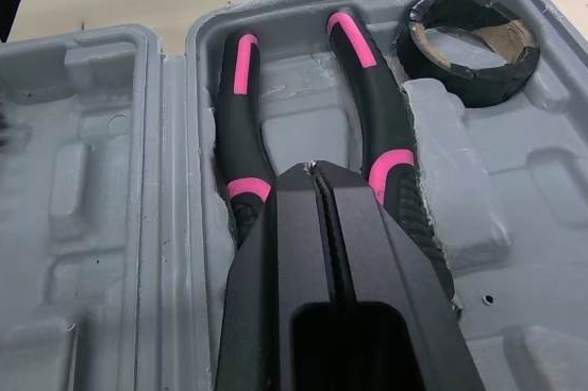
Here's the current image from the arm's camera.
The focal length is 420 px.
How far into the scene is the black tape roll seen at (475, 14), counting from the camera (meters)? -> 0.146
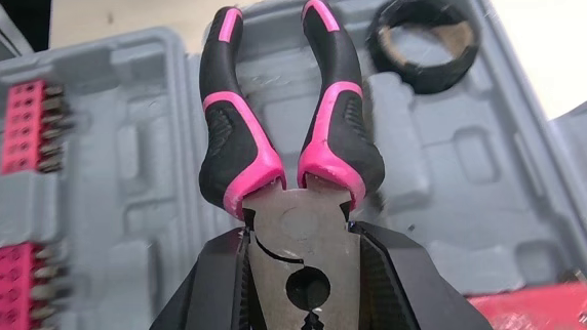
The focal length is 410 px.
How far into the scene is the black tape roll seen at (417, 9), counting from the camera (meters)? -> 0.175
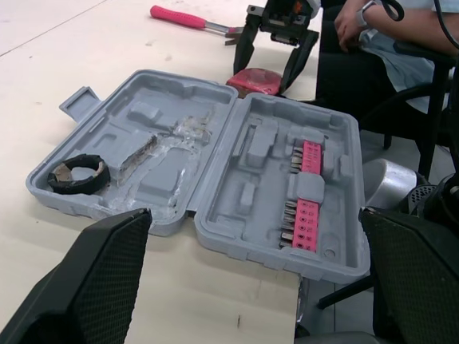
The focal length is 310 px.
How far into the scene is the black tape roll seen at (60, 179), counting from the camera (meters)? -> 0.240
